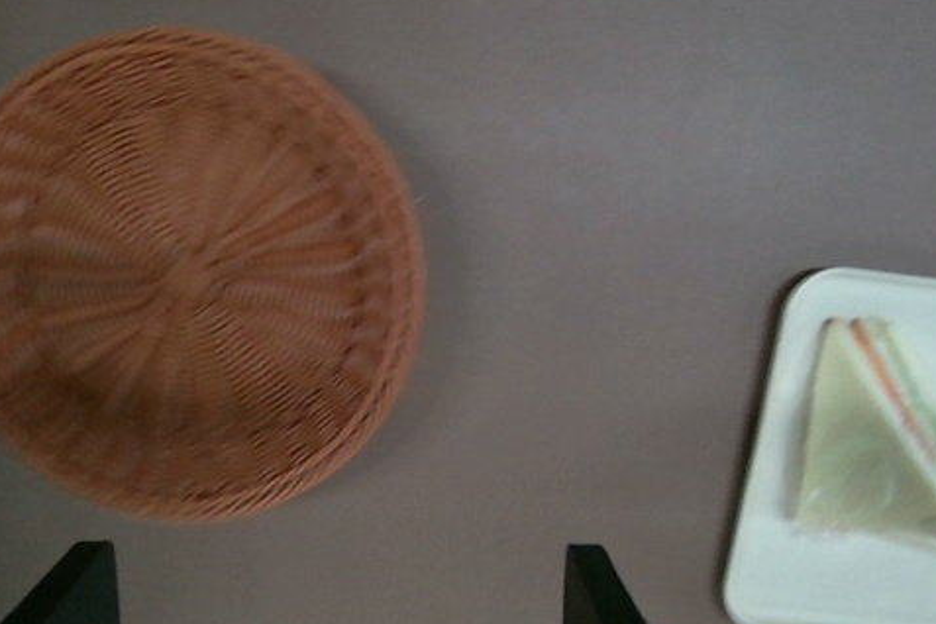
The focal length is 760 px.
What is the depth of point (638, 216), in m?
0.499
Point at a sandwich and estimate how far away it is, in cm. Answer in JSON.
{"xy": [884, 471], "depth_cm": 52.6}
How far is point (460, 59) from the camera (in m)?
0.480
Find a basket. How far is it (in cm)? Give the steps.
Location: (177, 260)
Edges: (178, 28), (178, 519)
Size in the image = 519 - 28 = 491 px
True size: about 29.1 cm
Distance from the camera = focal length * true size / size in the image = 760 * 29.1 / 491 = 45.0 cm
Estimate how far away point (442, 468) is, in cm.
52.8
